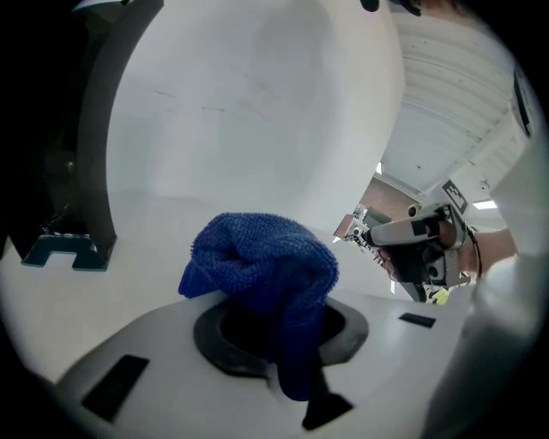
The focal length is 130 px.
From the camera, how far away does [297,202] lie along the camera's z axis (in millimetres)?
451

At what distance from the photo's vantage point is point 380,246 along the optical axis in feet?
0.462

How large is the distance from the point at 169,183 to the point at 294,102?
32.2 centimetres

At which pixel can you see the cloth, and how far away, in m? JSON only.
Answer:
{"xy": [257, 261], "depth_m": 0.066}

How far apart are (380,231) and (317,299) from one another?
0.461ft

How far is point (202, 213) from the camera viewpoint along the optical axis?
208mm

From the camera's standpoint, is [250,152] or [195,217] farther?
[250,152]

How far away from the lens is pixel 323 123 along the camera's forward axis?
1.098 feet

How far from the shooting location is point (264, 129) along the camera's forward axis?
0.246 meters

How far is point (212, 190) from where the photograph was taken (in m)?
0.248

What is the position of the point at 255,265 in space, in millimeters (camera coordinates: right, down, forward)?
(-10, 25, 65)

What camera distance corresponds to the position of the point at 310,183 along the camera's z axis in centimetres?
44.3

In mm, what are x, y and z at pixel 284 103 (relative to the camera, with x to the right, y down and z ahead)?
(22, -256, 234)

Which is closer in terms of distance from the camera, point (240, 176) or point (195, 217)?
point (195, 217)

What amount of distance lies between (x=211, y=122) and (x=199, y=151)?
2.17 inches

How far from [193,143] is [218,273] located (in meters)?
0.223

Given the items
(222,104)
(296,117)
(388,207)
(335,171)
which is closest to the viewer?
(222,104)

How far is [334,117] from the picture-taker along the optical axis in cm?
34.7
